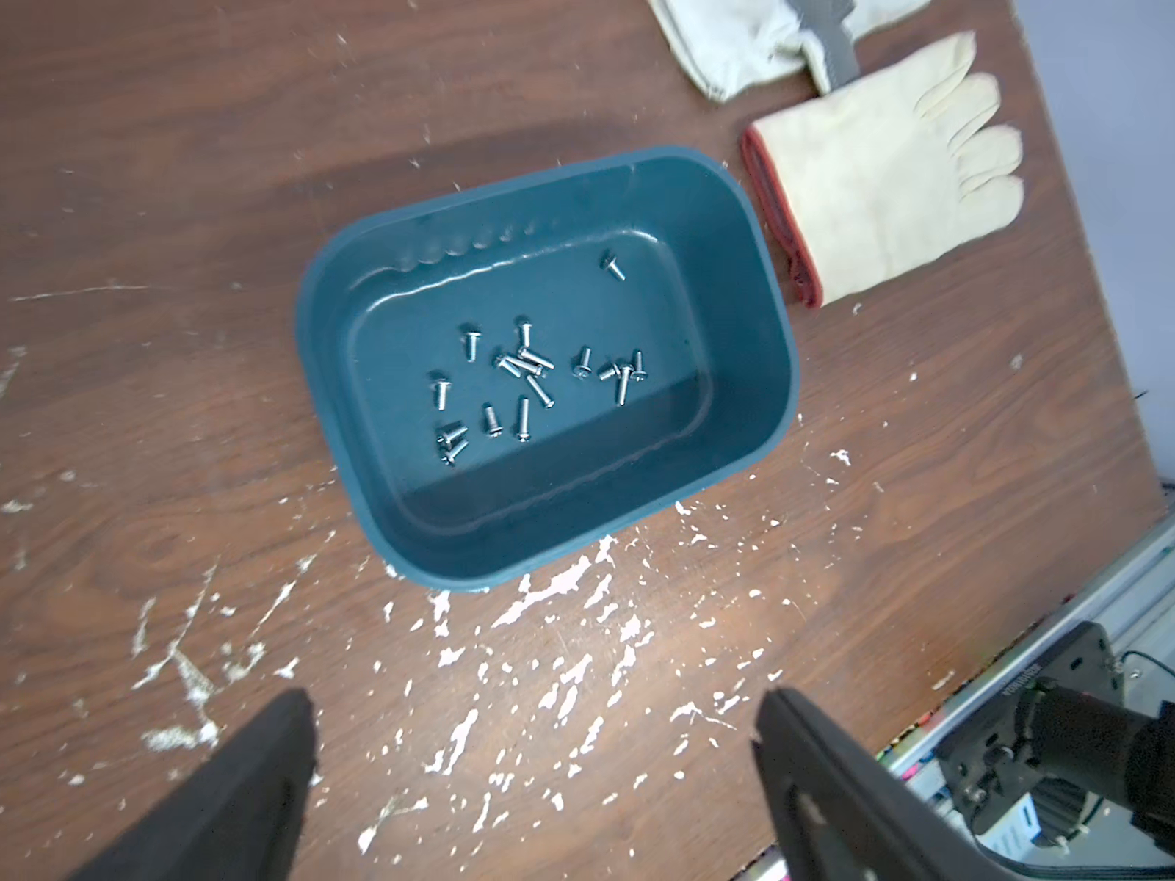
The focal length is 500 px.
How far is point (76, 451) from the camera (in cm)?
23.9
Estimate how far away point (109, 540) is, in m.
0.241
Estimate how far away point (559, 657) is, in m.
0.299
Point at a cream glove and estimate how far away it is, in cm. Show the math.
Location: (879, 172)
Edge pixels: (852, 83), (930, 261)
Size in pixels = √((930 − 852)² + (261 − 83)²) = 194 px
Actual size ≈ 13.4 cm
Distance from the camera = focal length × actual size ÷ size in pixels = 500 × 13.4 ÷ 194 = 34.5 cm
